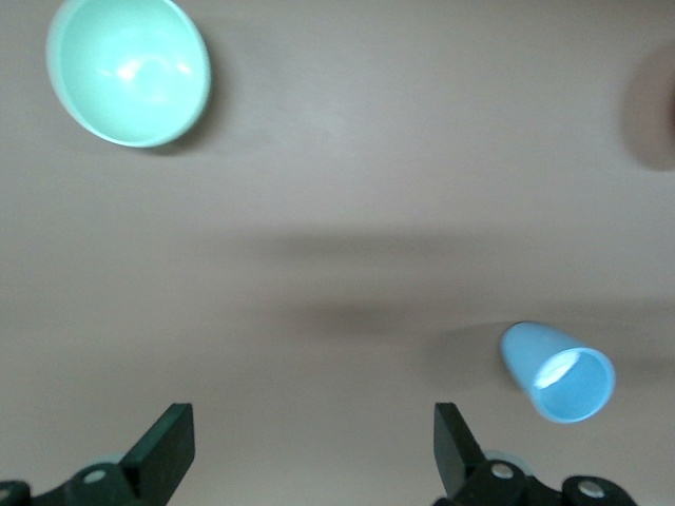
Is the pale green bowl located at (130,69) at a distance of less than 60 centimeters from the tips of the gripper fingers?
Yes

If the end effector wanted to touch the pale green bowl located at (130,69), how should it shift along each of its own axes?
Left: 19.7 centimeters, then up: 22.6 centimeters, then forward: 25.4 centimeters.

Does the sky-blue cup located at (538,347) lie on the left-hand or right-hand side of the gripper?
Right.

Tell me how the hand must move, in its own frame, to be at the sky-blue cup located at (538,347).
Right: 20.8 centimeters, then down: 4.9 centimeters, then forward: 24.1 centimeters.

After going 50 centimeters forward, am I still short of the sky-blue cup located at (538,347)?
No

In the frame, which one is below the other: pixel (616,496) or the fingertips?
Pixel (616,496).

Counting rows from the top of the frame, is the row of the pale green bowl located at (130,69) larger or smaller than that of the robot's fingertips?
Smaller.

